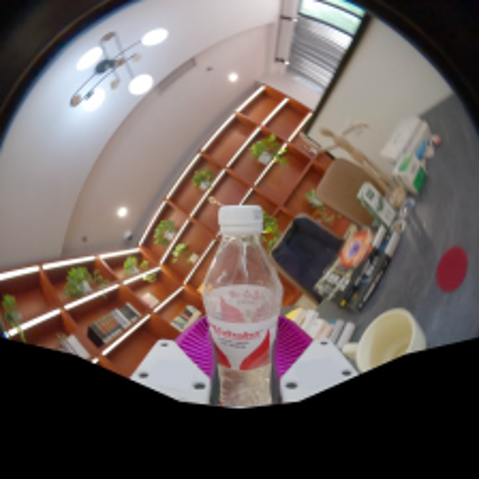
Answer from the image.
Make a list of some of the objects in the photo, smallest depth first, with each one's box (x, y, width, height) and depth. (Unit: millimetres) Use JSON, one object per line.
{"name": "green and white box", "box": [357, 182, 39, 47], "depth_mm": 400}
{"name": "brown chair", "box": [316, 158, 69, 69], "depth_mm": 963}
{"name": "dark chair", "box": [272, 214, 72, 88], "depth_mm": 1000}
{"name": "green potted plant", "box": [124, 257, 15, 17], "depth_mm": 1979}
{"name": "green potted plant", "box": [250, 135, 37, 30], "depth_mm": 2180}
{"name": "green potted plant", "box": [192, 169, 22, 21], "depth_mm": 2318}
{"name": "green potted plant", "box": [154, 220, 21, 26], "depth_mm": 2364}
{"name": "wooden bookshelf", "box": [0, 86, 331, 290], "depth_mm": 2433}

